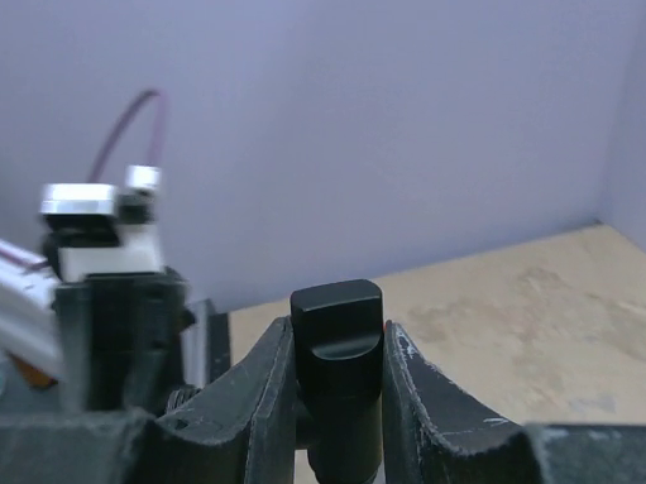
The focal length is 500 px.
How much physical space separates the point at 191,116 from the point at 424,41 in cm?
34.2

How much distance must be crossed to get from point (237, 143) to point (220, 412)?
68.7cm

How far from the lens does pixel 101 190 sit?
0.312 metres

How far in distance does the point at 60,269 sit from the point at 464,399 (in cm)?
32.2

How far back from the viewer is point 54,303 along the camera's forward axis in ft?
1.035

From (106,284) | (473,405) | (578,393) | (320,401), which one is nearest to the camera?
(473,405)

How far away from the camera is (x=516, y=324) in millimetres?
717

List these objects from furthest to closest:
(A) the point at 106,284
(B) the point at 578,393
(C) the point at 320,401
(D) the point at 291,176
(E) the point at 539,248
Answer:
(E) the point at 539,248
(D) the point at 291,176
(B) the point at 578,393
(A) the point at 106,284
(C) the point at 320,401

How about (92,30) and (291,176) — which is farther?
(291,176)

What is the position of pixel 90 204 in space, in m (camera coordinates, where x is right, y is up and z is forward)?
(-0.139, 0.022, 0.304)

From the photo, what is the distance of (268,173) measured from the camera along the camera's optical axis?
77.0cm

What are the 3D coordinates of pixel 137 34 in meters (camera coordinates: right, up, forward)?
(-0.232, 0.258, 0.644)

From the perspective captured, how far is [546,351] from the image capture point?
663 mm

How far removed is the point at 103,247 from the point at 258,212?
477 millimetres

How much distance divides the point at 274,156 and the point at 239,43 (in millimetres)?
162

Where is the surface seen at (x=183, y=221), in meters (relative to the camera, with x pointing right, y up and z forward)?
(-0.216, 0.031, 0.788)

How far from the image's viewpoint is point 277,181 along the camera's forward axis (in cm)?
77.8

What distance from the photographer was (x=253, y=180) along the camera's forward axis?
77.1 centimetres

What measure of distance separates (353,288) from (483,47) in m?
0.693

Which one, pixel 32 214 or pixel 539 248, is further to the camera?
pixel 539 248

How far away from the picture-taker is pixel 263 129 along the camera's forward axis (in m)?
0.733

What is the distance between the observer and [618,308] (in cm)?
70.9
